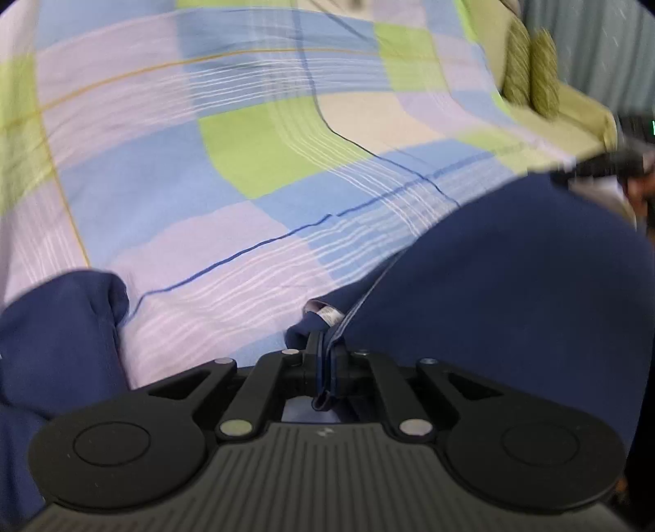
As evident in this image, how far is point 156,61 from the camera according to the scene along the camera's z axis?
0.235 metres

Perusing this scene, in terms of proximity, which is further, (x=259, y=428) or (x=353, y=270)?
(x=353, y=270)

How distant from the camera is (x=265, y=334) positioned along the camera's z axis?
180 millimetres

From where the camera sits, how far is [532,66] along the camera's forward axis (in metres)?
0.776

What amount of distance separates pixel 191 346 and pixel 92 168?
0.224m

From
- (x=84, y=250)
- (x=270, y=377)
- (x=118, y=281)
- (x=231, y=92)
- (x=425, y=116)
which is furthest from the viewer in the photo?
(x=425, y=116)

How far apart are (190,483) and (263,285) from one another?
0.549 ft

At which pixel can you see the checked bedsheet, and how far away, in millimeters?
(254, 155), 333 millimeters

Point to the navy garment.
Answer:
(491, 286)

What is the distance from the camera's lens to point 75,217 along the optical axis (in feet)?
0.745

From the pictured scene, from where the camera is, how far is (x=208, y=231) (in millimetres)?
244

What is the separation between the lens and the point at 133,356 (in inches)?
6.22

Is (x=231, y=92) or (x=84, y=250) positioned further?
(x=231, y=92)

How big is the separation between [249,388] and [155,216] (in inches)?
10.01

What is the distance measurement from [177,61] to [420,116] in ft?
1.272

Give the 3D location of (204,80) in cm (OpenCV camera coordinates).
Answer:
(-14.2, -21.4, 28.1)

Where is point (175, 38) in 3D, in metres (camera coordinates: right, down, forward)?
(-0.170, -0.255, 0.235)

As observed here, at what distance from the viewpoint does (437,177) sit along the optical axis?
328 mm

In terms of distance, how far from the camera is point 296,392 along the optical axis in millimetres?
97
